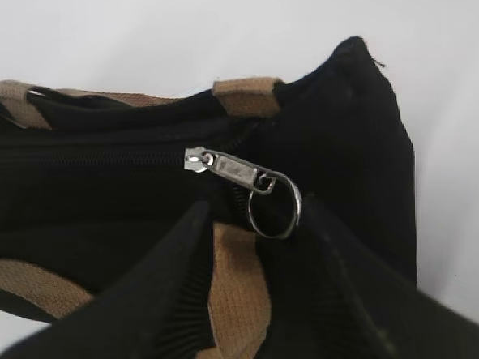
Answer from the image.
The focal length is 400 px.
What planar move lines the claw up with the zipper located at 97,155, no forward motion?

5.6 centimeters to the left and 1.3 centimeters up

Range to the zipper located at 97,155?

Around 14.1 centimeters

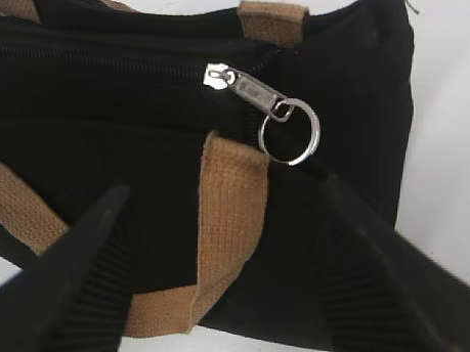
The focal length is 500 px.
What planar move lines the claw up with the bag located at 105,78, no forward motion?

3.9 centimeters to the left and 1.6 centimeters up

Range to the bag located at 105,78?

Around 17.0 centimeters

